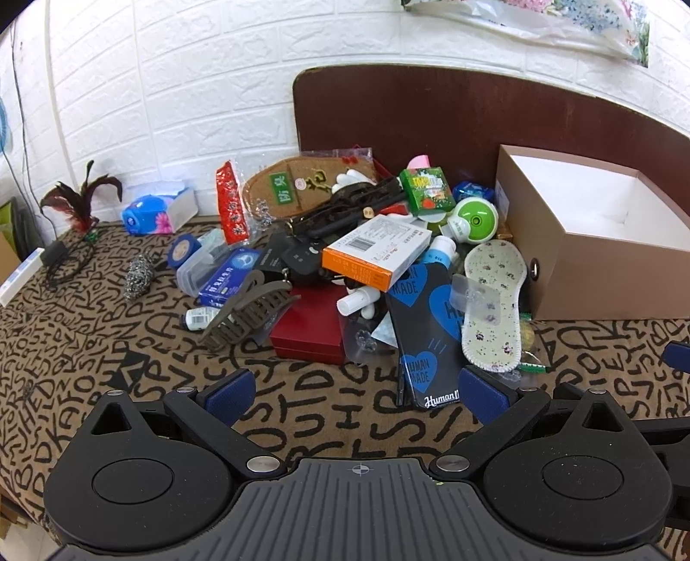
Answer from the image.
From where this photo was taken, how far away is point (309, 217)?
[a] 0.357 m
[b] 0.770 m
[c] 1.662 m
[a] 0.357 m
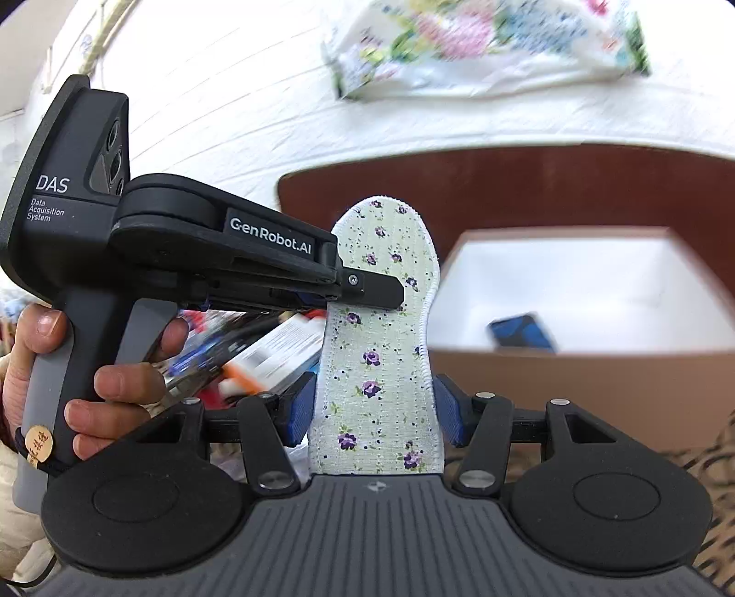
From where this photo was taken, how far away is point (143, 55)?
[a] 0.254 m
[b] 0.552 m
[b] 0.552 m
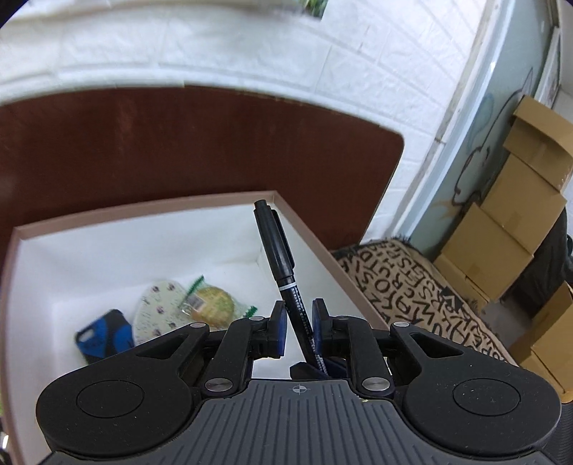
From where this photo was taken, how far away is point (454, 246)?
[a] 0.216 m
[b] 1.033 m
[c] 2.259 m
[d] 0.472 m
[b] 1.033 m
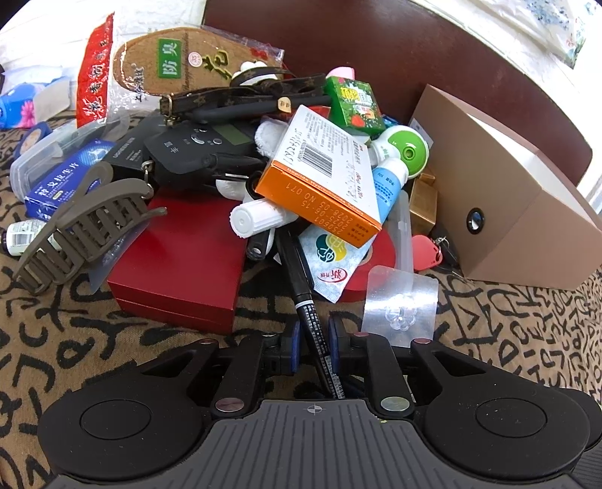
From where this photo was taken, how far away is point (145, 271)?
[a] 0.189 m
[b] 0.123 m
[b] 0.123 m
